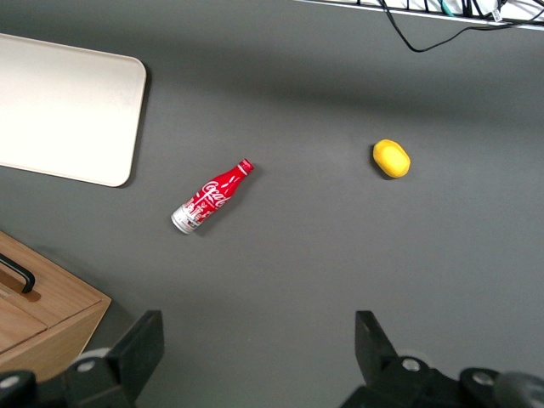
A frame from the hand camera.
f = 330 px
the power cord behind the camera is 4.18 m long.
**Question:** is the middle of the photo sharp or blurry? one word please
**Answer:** sharp

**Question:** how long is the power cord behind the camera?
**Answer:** 4.18 m long

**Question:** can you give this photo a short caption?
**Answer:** soda bottle and lemon on a grey tabletop

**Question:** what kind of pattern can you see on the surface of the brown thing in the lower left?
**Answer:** it has a wood grain pattern.

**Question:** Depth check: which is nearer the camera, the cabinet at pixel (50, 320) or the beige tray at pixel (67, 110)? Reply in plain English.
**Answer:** Between the beige tray at pixel (67, 110) and the cabinet at pixel (50, 320), the nearer to the camera turns out to be the cabinet.

